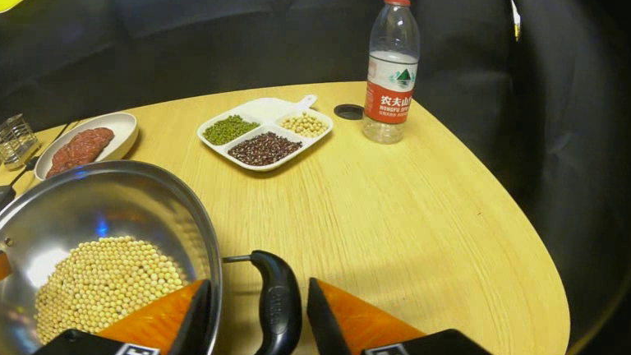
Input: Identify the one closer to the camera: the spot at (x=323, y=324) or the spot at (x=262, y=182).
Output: The spot at (x=323, y=324)
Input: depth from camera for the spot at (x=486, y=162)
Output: Approx. 694 millimeters
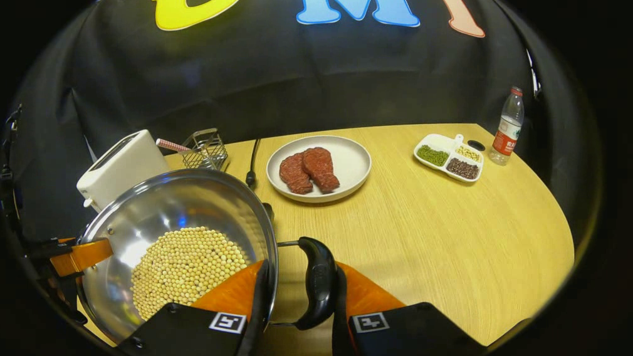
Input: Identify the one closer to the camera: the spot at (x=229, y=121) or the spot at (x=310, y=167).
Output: The spot at (x=310, y=167)
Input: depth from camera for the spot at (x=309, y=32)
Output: Approx. 391 millimeters
